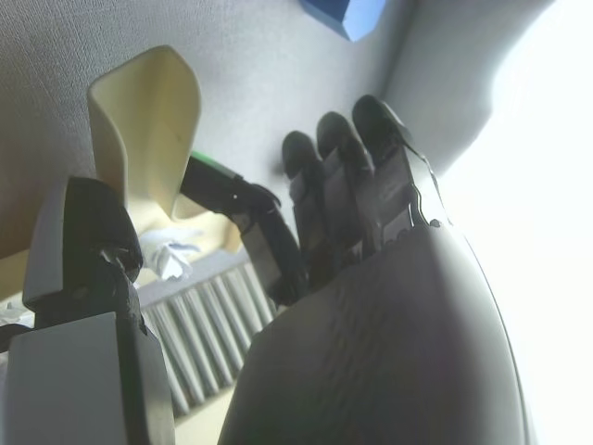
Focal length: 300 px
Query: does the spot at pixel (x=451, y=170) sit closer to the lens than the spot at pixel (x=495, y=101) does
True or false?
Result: False
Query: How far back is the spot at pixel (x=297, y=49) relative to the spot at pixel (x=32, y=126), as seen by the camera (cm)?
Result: 7.4 centimetres
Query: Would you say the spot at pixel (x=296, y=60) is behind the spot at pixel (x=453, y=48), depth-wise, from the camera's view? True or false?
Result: False
